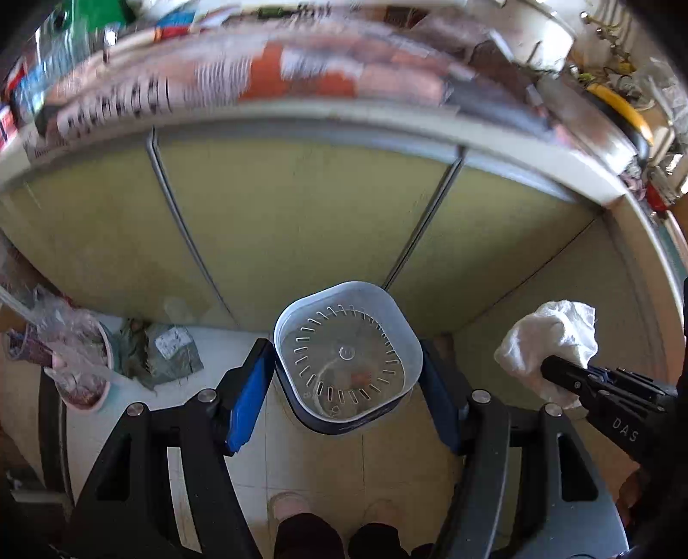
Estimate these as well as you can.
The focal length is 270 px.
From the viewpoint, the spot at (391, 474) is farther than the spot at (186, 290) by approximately 12.7 centimetres.
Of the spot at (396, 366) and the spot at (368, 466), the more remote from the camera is the spot at (368, 466).
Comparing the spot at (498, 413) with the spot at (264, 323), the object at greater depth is the spot at (264, 323).
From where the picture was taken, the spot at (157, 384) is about 62.5 centimetres away.
